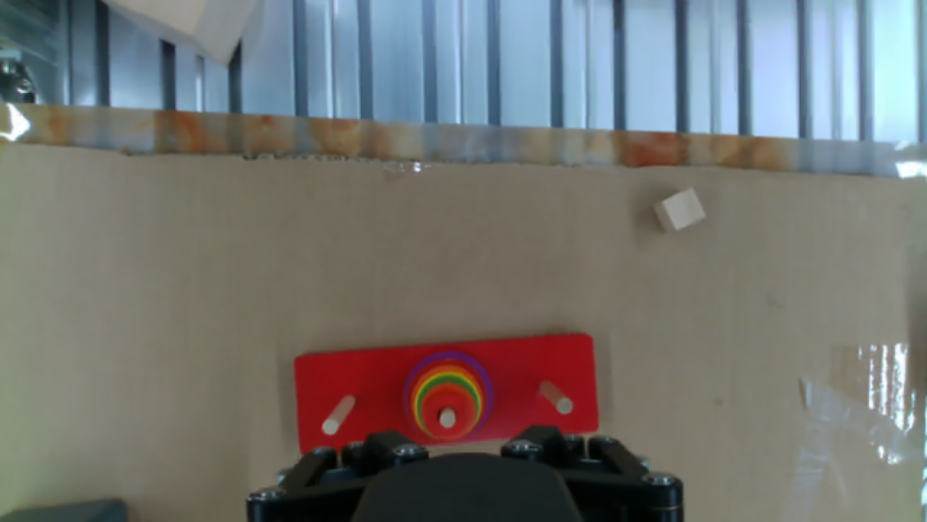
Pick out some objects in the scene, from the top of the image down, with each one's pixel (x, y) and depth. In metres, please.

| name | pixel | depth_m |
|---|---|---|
| small wooden cube | [682, 209] | 0.393 |
| red wooden peg board | [514, 369] | 0.398 |
| colorful stacking ring | [449, 395] | 0.347 |

